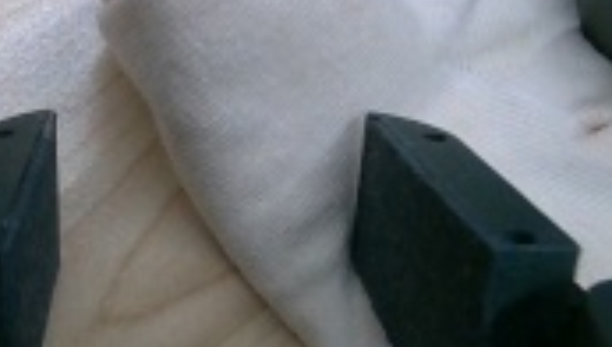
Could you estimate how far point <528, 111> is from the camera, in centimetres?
12.2 centimetres
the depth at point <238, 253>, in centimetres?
10.5 centimetres
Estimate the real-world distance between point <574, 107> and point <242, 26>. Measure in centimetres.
5.7 centimetres
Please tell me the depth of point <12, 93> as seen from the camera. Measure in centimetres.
11.3 centimetres
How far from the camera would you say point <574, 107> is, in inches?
4.9 inches
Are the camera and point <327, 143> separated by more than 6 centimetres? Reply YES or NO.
YES
